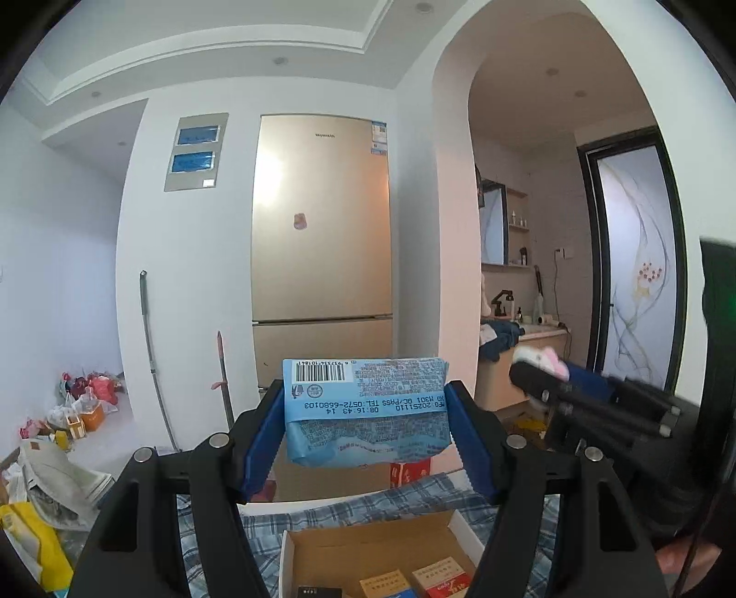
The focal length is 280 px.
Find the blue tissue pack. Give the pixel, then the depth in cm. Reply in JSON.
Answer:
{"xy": [365, 409], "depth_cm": 10.1}

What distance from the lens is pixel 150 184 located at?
3.775 feet

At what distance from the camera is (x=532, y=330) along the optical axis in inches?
61.31

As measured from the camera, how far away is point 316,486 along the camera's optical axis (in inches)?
41.44

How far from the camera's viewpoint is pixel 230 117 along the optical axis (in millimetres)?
1254

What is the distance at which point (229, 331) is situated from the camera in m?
1.38

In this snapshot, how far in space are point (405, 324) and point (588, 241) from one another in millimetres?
1444

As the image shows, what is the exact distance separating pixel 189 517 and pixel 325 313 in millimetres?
806

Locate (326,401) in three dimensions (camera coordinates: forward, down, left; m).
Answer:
(0.100, 0.033, 0.015)

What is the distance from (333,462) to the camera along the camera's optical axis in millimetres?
98

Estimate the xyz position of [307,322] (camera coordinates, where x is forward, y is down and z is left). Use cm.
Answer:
(99.9, 4.2, 21.6)

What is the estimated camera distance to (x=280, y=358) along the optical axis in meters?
0.98

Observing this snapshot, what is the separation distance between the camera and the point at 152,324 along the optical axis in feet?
4.07

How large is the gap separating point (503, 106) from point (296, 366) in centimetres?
213.0

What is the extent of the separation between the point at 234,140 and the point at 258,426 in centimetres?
173.9

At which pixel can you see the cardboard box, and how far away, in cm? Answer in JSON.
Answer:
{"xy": [368, 538], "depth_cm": 29.6}

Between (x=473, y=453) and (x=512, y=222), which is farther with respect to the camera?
(x=512, y=222)

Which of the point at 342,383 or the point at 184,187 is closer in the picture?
the point at 342,383

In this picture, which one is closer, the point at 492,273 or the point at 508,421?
the point at 492,273
